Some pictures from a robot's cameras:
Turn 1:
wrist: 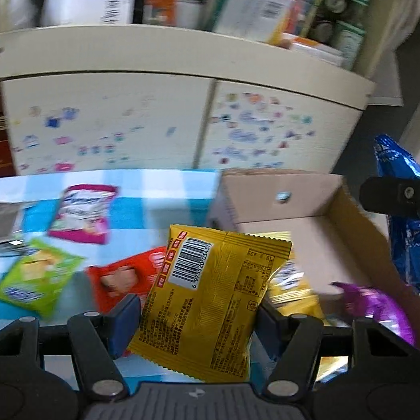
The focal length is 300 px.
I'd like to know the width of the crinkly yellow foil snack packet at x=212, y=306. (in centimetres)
It measures about 5.2cm.
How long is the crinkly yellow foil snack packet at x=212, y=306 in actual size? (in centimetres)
Best guess, 7.5cm.
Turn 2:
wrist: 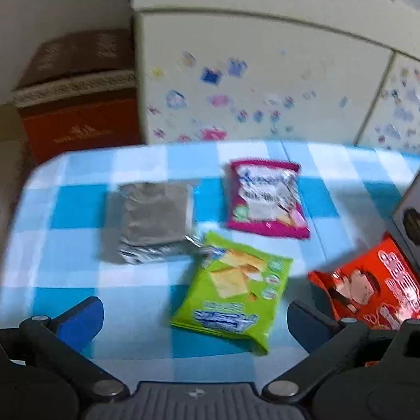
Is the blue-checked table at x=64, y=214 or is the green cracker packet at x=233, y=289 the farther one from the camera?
My answer is the blue-checked table.
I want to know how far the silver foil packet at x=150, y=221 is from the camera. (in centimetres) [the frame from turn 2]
Close to 21.7cm.
